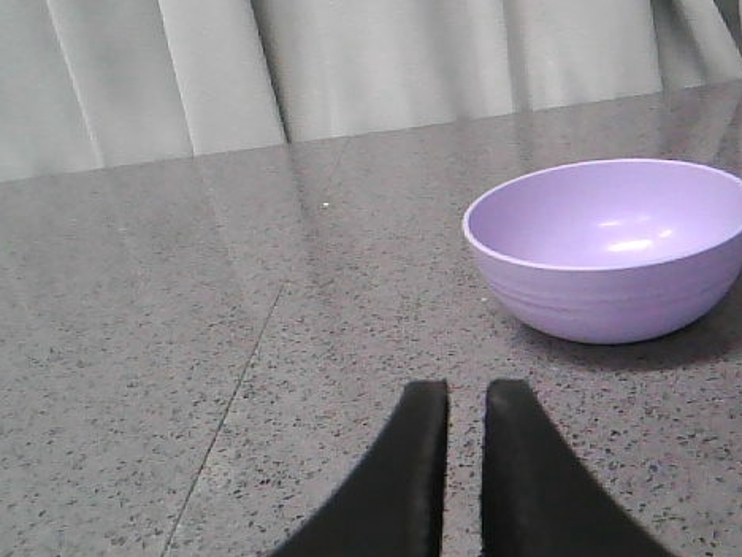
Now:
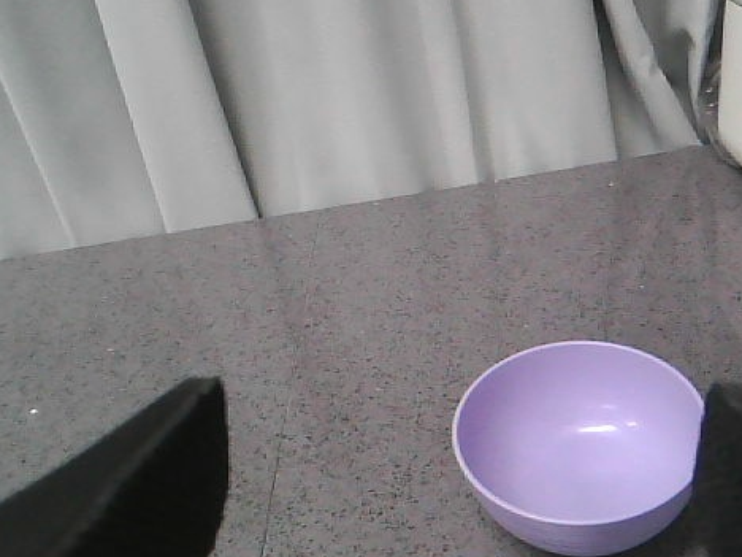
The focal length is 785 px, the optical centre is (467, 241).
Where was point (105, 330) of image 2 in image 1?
[118, 218]
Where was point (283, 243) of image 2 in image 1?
[308, 157]
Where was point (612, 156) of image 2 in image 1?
[657, 87]
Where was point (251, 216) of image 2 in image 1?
[279, 141]
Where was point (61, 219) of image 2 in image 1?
[90, 138]
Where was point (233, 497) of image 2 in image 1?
[226, 323]
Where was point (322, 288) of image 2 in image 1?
[344, 184]
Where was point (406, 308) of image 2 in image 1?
[430, 194]
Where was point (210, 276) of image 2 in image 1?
[231, 181]
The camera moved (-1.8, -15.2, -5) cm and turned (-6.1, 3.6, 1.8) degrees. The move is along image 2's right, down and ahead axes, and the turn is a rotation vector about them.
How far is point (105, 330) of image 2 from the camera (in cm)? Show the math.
Match in image 1: (118, 218)
Lens distortion: small
Without the rotation = (118, 218) rotated by (6.1, -3.6, -1.8) degrees = (52, 144)
Shift in y = 144 − 330 = -186 px
Pixels from centre = 144 − 241 = -97 px
Depth = (focal length × move down − pixels from centre × move ahead) ÷ shift = (785 × (-15.2) − (-97) × (-5)) ÷ (-186) = (-11932 − 485) ÷ (-186) = -12417 ÷ (-186) = 66.8 cm
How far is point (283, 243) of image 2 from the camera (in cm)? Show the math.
Match in image 1: (308, 157)
Lens distortion: small
Without the rotation = (308, 157) rotated by (6.1, -3.6, -1.8) degrees = (249, 75)
Shift in y = 75 − 243 = -168 px
Pixels from centre = 75 − 241 = -166 px
Depth = (focal length × move down − pixels from centre × move ahead) ÷ shift = (785 × (-15.2) − (-166) × (-5)) ÷ (-168) = (-11932 − 830) ÷ (-168) = -12762 ÷ (-168) = 76.0 cm
